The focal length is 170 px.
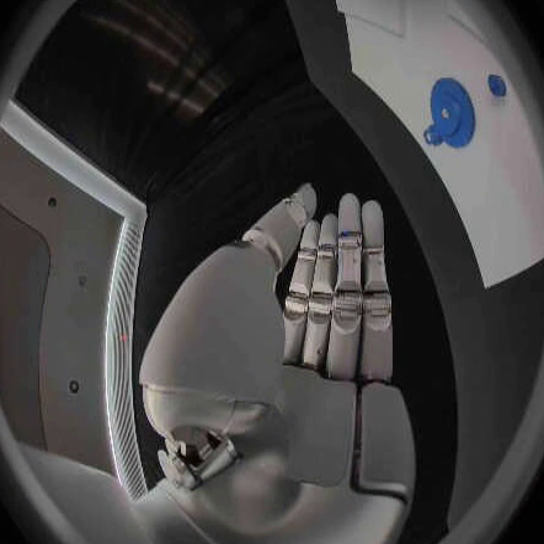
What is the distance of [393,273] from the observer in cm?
48.2

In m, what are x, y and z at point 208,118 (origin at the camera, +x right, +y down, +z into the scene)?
(-0.472, -0.922, 1.007)

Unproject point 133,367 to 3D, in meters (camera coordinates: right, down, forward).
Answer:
(-1.289, 0.727, 1.153)

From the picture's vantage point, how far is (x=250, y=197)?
35.34 inches

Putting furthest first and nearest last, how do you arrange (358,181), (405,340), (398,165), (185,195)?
(185,195), (358,181), (405,340), (398,165)

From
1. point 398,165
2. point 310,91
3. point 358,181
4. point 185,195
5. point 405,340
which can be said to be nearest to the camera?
point 398,165

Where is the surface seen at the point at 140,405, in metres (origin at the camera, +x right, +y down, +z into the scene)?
(-1.144, 0.955, 1.025)

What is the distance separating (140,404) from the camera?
40.30 inches

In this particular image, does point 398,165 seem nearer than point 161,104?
Yes

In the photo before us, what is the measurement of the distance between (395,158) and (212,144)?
53.82 inches

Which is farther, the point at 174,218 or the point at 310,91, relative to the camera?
the point at 174,218

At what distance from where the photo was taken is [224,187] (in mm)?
1007

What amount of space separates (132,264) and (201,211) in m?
0.997

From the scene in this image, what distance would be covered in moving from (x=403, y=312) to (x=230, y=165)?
1129 mm

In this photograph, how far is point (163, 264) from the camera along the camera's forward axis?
3.881 feet

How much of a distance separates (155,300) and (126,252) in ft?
2.075

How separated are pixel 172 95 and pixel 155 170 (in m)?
0.672

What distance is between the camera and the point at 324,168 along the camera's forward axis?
73.0 centimetres

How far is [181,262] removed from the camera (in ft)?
3.502

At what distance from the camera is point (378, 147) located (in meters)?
0.287

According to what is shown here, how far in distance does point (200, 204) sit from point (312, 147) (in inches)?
31.52

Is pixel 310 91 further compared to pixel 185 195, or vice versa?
pixel 185 195

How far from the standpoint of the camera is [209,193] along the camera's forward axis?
1063 mm
